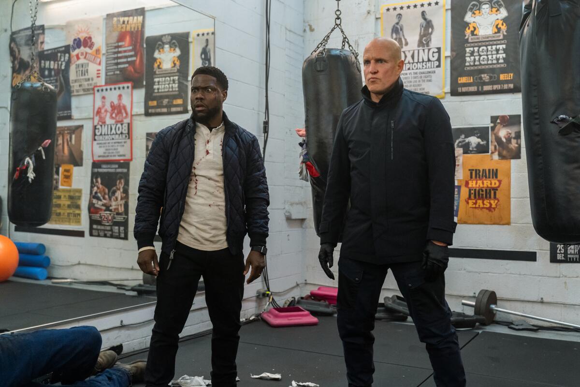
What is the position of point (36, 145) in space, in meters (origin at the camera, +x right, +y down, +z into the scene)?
(-1.39, -0.26, 2.95)

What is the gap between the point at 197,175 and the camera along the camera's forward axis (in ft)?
7.97

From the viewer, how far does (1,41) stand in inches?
114

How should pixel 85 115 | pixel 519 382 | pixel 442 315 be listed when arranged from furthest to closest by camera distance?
pixel 85 115 → pixel 519 382 → pixel 442 315

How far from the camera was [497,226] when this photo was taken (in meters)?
4.43

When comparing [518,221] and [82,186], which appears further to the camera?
[518,221]

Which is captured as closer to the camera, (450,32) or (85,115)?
(85,115)

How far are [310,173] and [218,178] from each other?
92cm

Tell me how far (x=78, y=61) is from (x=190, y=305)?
1.90 meters

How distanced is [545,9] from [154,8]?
254 cm

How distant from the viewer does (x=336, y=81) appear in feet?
10.8

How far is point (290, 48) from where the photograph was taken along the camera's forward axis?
502cm

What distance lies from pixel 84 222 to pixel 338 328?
2.09 m

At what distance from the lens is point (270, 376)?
2.95 metres

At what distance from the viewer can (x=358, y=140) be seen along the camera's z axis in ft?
7.55

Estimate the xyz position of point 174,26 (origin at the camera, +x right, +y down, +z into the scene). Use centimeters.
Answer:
(-81, -117, 378)

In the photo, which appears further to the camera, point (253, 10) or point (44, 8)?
point (253, 10)

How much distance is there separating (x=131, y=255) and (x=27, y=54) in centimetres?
145

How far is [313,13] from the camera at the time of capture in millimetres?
5211

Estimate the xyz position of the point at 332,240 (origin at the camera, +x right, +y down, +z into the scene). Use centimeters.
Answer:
(19, 21, 241)

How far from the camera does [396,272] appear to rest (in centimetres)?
221

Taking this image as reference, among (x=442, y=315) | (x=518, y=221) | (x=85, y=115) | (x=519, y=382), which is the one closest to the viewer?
(x=442, y=315)

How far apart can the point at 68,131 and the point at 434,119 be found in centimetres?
229
